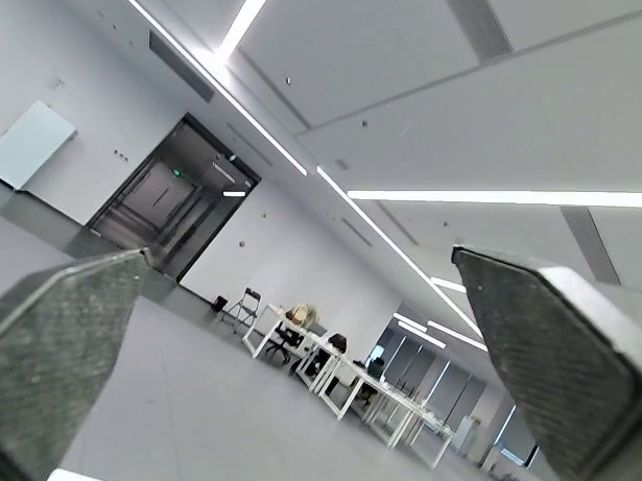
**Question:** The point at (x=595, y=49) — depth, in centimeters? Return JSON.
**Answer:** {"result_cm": 151.0}

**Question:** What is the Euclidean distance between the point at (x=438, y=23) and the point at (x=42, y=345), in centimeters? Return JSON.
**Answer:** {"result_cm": 227.5}

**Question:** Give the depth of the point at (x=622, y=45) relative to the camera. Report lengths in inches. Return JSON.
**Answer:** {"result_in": 56.3}

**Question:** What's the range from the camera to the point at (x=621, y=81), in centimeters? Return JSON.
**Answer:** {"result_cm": 156.3}

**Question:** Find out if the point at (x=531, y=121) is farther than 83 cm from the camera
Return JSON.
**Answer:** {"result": true}

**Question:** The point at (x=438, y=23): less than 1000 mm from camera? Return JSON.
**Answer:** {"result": false}

